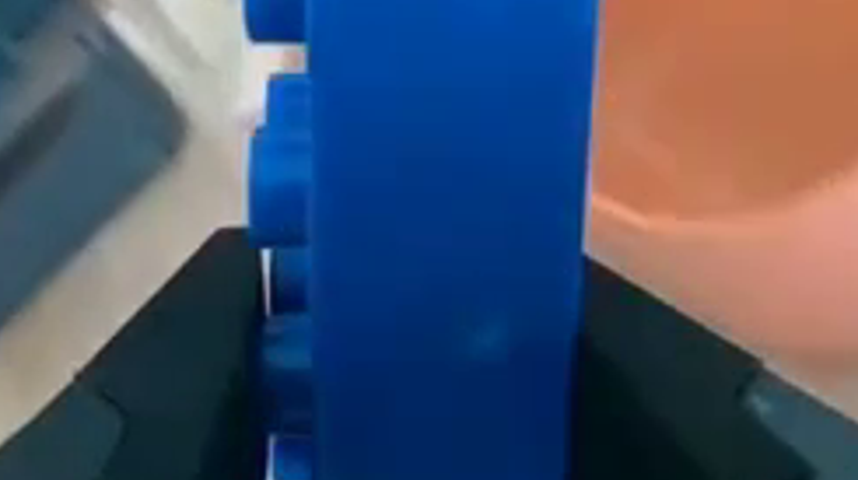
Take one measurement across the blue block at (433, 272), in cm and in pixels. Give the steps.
True span ≈ 2.5 cm
Endpoints: (266, 262), (581, 281)
Apparent span = √((581 − 266)² + (281 − 262)²) = 316 px
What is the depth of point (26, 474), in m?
0.06
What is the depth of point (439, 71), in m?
0.08
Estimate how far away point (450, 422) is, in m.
0.08
